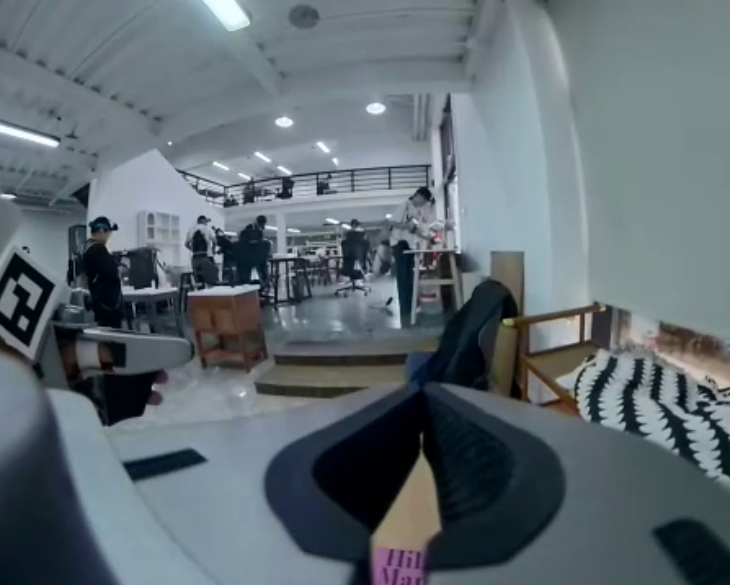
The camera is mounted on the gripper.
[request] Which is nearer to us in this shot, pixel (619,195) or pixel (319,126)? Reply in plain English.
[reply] The closer one is pixel (619,195).
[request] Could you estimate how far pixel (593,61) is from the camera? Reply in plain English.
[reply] That's 47.4 centimetres.
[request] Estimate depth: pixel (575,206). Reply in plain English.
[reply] 81.3 centimetres.
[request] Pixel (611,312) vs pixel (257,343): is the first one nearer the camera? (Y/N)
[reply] Y
